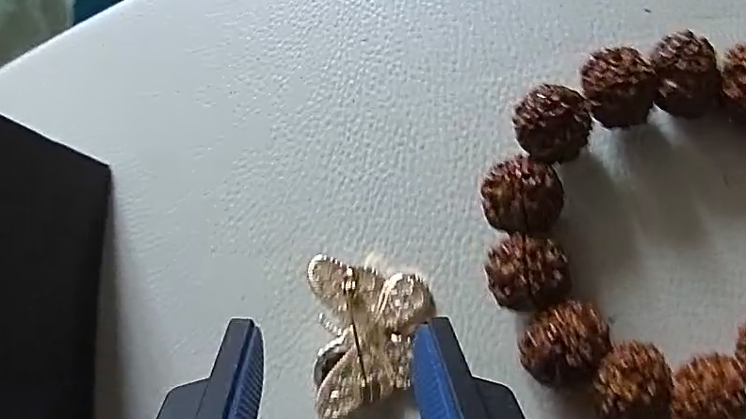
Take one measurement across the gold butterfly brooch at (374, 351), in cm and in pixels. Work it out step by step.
True size: about 3.5 cm
Edges: (369, 263), (378, 401)
Size in the image = sqrt((378 - 369)^2 + (401 - 263)^2) = 138 px
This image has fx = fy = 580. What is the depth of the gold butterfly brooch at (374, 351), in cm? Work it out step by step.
Distance from the camera = focal length * true size / size in the image = 580 * 3.5 / 138 = 14.7 cm
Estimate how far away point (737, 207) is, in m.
0.109
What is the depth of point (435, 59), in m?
0.155
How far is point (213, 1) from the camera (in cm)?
20.3
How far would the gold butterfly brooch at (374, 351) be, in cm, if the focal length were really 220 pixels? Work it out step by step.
Distance from the camera = focal length * true size / size in the image = 220 * 3.5 / 138 = 5.6 cm
